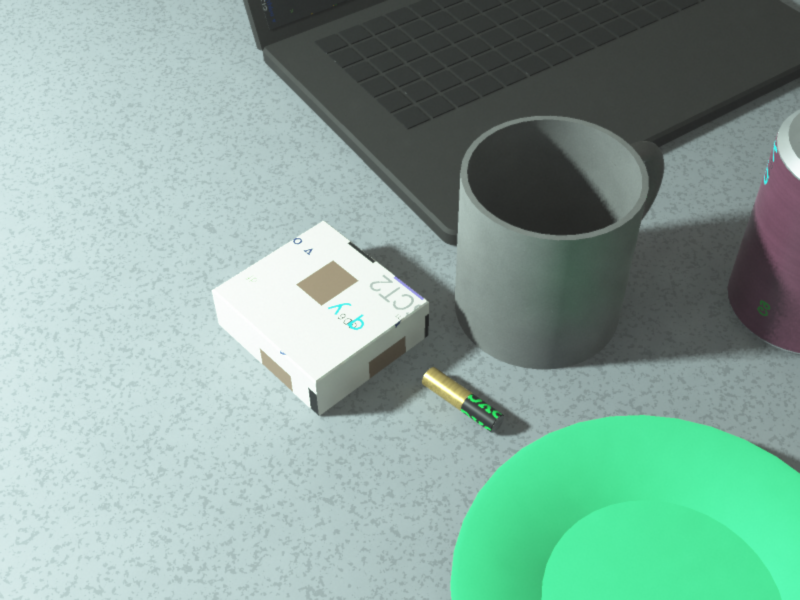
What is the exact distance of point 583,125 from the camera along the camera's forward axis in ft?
1.680

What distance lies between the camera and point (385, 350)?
0.518 m

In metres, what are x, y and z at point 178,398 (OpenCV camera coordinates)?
(-0.110, 0.049, 0.517)

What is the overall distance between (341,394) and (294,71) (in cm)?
25.8

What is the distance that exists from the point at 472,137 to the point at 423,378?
0.183 metres

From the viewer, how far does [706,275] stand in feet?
1.868

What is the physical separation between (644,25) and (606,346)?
277mm

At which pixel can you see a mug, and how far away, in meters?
(545, 275), 0.476 meters

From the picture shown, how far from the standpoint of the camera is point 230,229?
0.597 metres

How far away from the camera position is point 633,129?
2.082ft

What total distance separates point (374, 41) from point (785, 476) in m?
0.390

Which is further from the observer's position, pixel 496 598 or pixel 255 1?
pixel 255 1

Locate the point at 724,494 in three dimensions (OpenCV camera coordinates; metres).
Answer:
(0.145, 0.087, 0.467)

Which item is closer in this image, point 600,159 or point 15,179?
point 600,159

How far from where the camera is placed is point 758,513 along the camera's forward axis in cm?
46.0

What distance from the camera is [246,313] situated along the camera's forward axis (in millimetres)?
517

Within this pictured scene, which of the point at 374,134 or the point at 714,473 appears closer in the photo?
the point at 714,473

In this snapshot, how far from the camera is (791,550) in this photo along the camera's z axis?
448 mm
